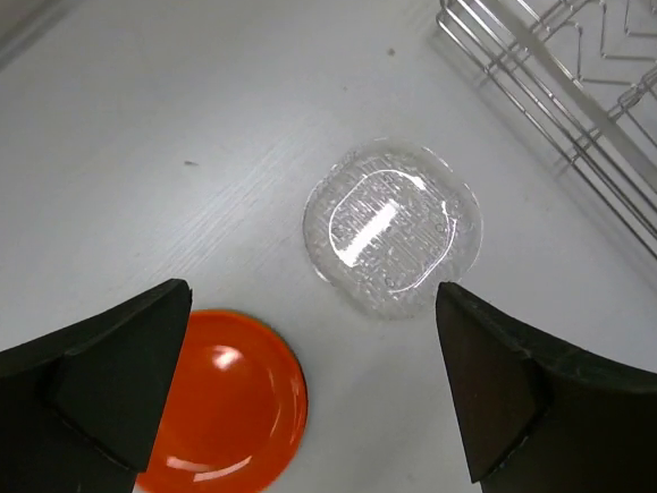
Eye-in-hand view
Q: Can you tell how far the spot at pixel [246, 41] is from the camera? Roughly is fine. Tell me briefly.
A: Maybe 39 cm.
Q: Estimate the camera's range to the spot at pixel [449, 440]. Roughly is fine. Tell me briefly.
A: It's roughly 38 cm from the lens.
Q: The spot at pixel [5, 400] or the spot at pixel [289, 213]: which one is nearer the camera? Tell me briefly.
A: I'd say the spot at pixel [5, 400].
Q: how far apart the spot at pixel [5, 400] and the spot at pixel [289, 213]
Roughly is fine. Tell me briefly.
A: About 32 cm, straight-line.
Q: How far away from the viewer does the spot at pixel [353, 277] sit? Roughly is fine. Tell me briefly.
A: About 39 cm from the camera.
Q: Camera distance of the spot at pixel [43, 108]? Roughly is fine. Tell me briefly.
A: I'd say 37 cm.
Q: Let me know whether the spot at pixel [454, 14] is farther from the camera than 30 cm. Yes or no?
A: yes
